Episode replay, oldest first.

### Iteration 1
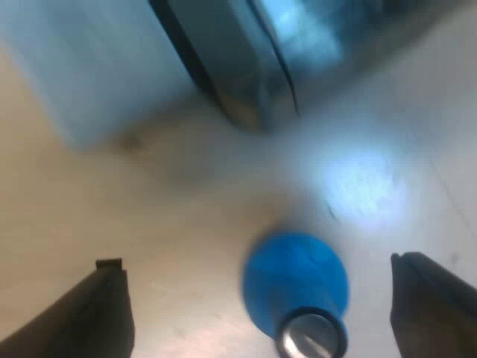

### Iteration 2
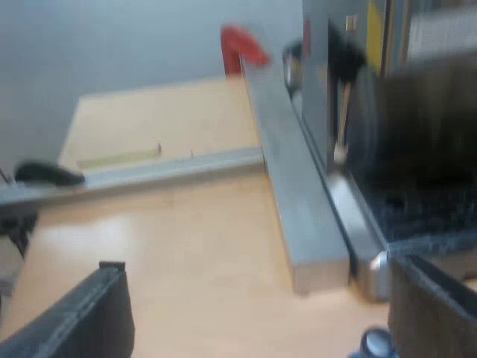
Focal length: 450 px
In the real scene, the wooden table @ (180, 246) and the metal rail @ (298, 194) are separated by 0.138 m, point to point.
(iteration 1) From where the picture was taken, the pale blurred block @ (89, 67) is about 0.150 m away.
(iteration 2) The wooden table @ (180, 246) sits 0.481 m from the camera.
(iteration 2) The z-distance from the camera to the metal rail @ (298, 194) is 0.452 m.
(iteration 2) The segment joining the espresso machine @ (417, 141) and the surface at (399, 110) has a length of 0.049 m.
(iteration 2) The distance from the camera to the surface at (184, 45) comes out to 0.918 m.
